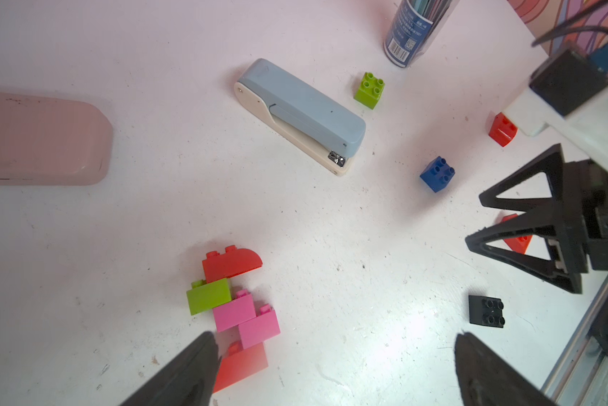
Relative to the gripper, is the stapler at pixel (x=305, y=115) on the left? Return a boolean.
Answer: True
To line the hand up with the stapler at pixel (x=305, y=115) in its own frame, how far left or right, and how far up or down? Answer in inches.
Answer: 1.1 inches left, then 2.2 inches up.
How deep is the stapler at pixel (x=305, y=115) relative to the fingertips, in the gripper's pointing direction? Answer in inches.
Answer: 7.7 inches.
